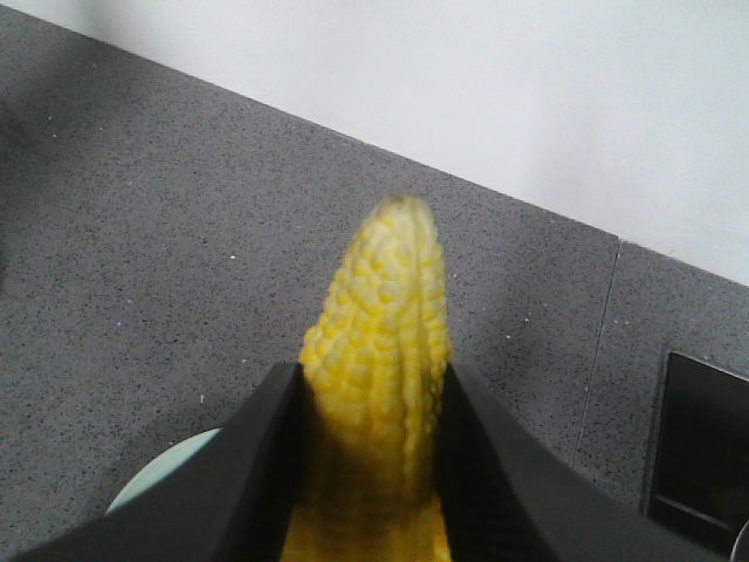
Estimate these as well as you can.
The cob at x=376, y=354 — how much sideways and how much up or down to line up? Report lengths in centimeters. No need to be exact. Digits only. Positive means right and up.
0, 2
